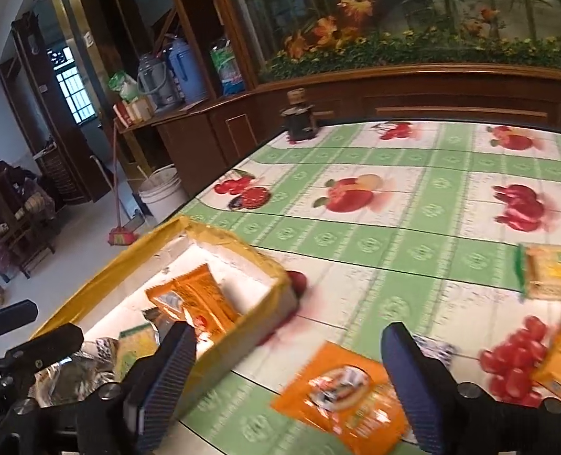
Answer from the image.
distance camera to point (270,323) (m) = 0.245
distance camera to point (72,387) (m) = 0.204
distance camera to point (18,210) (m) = 2.298
